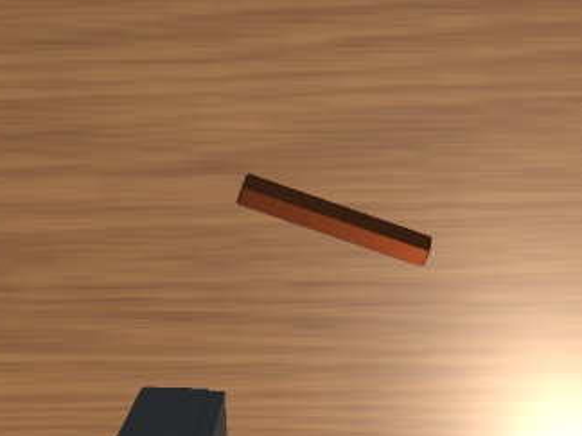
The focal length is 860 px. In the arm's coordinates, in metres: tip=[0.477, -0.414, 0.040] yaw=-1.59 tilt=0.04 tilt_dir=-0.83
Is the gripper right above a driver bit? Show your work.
Driver bit: pixel (335, 219)
Going straight down, the gripper lands at: (415, 157)
Gap right in the picture ≈ -0.020 m
Gap up in the picture ≈ -0.013 m
Picture right, in the arm's axes = (cos(yaw), sin(yaw)) = (cos(-1.59), sin(-1.59)) = (-0.019, -1.000)
Picture up, in the arm's axes = (-sin(yaw), cos(yaw)) = (1.000, -0.019)
Move = gap right * picture right + gap up * picture up = -0.020 * (-0.019, -1.000) + (-0.013) * (1.000, -0.019) = (-0.013, 0.020) m
New position = tip + move = (0.477, -0.414) + (-0.013, 0.020) = (0.464, -0.394) m
Length of the move = sqrt((-0.013)^2 + 0.020^2) = 0.024 m
Lined up (within 0.02 m)? 0.024 >= 0.02, so no
